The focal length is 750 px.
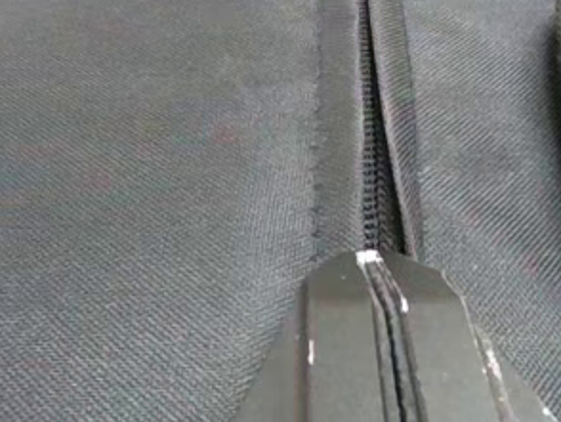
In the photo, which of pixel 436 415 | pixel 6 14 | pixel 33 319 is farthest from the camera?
pixel 6 14

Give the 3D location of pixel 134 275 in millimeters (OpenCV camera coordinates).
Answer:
(-21, 9, 108)

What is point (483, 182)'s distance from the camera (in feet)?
0.384

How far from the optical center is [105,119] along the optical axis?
0.428 feet

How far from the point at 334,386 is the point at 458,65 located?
0.083 meters

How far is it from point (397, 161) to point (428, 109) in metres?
0.014

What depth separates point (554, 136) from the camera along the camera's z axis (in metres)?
0.125

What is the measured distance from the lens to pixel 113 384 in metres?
0.097

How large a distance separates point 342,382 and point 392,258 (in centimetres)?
2.2

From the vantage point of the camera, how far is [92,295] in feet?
0.348

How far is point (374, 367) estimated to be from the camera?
68 millimetres

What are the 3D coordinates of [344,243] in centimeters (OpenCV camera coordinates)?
(0.9, 0.5, 10.9)

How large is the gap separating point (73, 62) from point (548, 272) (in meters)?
0.092

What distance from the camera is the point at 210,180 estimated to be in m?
0.119

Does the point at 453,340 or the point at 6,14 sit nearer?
the point at 453,340

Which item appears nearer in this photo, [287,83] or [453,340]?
[453,340]

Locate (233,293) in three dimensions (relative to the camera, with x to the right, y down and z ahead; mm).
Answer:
(-6, 11, 104)

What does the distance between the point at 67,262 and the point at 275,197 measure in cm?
3.2

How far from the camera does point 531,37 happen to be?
5.54 inches

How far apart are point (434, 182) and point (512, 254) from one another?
0.053 feet

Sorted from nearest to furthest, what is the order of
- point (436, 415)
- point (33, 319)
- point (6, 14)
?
point (436, 415), point (33, 319), point (6, 14)

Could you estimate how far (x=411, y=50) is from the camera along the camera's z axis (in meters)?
0.136

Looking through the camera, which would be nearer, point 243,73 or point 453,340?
point 453,340
